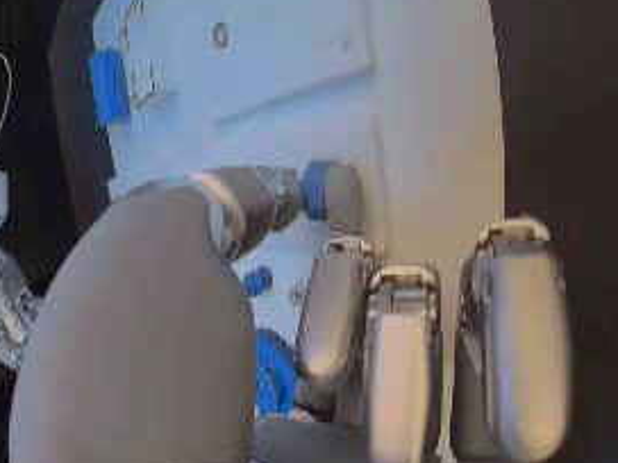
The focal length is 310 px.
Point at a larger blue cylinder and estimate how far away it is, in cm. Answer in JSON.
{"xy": [110, 89], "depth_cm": 25.2}
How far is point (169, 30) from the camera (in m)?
0.200
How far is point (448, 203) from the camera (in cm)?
11.9
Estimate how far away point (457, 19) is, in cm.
9.7
